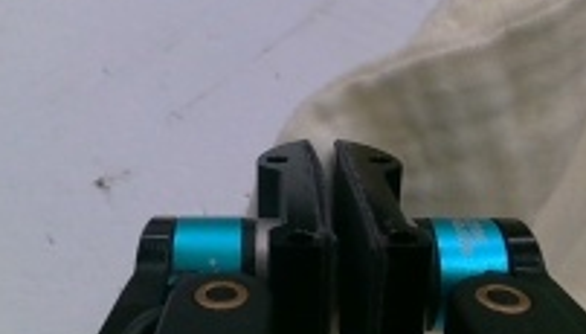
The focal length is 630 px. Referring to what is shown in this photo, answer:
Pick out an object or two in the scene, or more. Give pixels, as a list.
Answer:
- cloth [546,108]

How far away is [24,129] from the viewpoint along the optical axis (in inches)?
9.28

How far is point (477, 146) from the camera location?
0.135 metres

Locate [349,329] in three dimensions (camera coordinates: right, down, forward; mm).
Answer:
(8, 22, 86)

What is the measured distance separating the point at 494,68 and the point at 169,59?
0.165 m

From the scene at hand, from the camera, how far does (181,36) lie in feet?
0.908

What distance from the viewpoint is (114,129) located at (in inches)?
9.43

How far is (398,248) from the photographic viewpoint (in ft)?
0.253

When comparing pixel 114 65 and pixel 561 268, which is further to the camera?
pixel 114 65

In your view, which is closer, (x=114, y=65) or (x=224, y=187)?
(x=224, y=187)

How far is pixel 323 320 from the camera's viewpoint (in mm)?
81

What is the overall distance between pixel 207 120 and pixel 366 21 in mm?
96

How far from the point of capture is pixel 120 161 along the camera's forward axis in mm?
230

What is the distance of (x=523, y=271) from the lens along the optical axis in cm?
8.0

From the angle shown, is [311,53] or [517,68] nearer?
[517,68]

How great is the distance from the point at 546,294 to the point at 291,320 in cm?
3.0

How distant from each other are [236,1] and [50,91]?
0.097 metres

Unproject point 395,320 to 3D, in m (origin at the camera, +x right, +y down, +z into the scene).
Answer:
(0.013, 0.019, 0.078)
